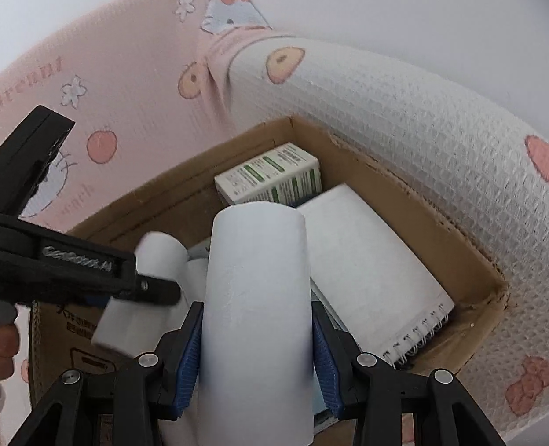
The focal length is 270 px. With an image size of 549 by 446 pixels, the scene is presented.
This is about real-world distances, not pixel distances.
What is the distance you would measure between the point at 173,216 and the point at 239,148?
3.68 inches

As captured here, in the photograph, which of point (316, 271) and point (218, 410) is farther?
point (316, 271)

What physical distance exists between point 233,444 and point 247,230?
0.09 metres

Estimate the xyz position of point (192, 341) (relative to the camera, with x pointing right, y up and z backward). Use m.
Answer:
(-0.030, -0.044, -0.090)

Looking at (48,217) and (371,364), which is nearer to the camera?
(371,364)

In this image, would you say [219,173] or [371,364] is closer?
[371,364]

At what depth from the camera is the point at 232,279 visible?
0.340ft

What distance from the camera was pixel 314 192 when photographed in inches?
9.92

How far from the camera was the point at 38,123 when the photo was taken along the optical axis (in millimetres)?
101

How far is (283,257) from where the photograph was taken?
110 mm

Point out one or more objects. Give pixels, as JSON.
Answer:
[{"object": "notebook", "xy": [367, 265]}, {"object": "pink-and-white quilt", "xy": [429, 125]}]

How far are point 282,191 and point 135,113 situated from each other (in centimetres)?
42.4

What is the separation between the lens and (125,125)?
47.3cm

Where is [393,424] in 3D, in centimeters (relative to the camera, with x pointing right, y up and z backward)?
(3.1, -4.9, -4.9)

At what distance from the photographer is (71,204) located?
1.562ft

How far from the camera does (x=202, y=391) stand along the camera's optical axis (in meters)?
0.09

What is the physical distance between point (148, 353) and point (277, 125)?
238 mm

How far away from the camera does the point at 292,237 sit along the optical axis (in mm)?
117
